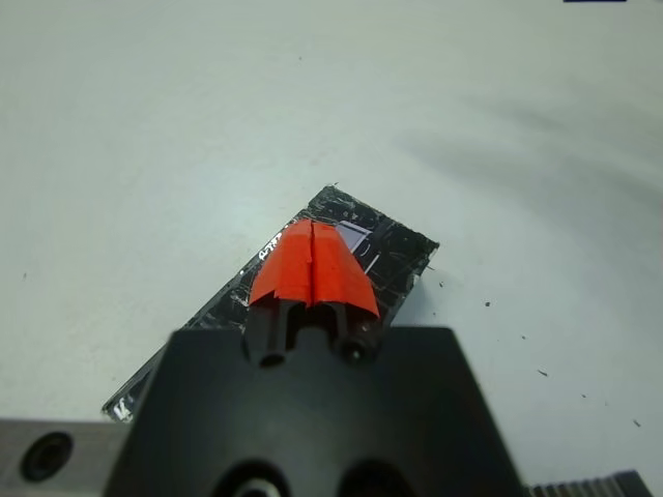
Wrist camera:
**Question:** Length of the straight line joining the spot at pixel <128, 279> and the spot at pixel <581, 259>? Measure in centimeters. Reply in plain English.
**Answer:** Around 24.7 centimeters.

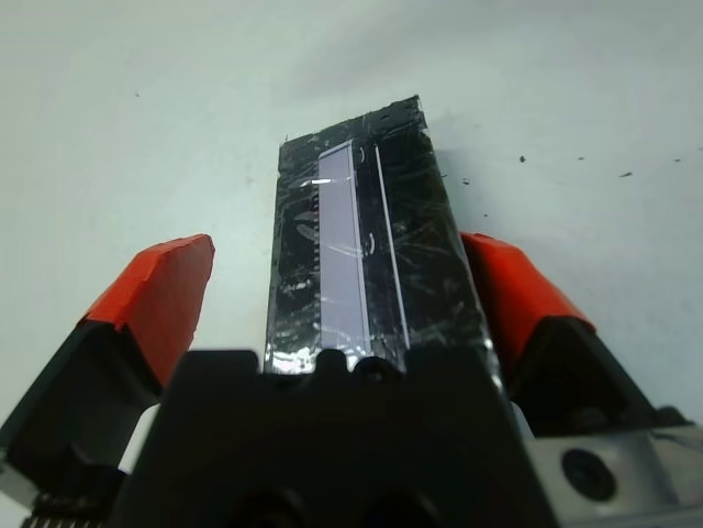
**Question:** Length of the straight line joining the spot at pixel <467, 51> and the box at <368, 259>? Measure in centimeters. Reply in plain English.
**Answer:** Around 10.7 centimeters.

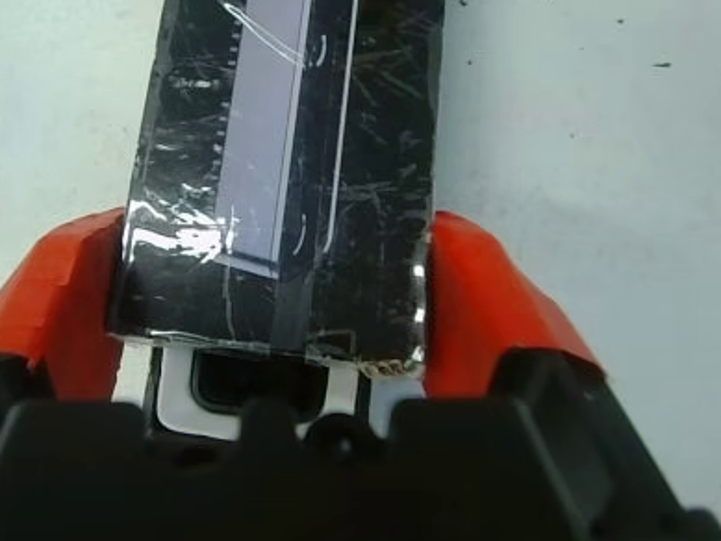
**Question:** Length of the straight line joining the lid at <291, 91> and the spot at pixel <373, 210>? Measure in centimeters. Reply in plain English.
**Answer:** Around 2.8 centimeters.

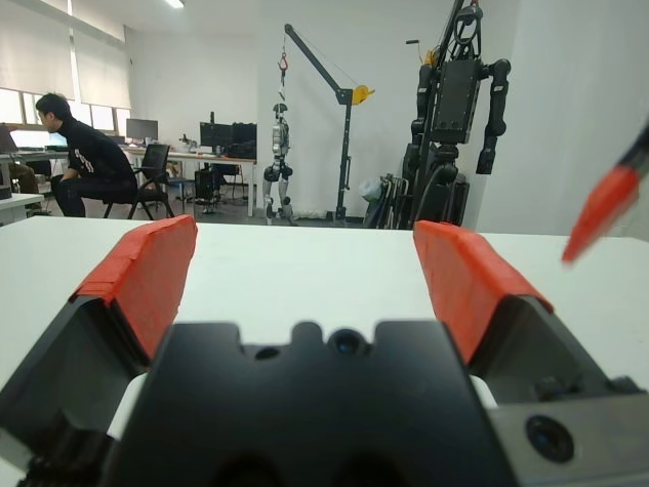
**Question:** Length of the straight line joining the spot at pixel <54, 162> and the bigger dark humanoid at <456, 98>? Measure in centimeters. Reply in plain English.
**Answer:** Around 316.2 centimeters.

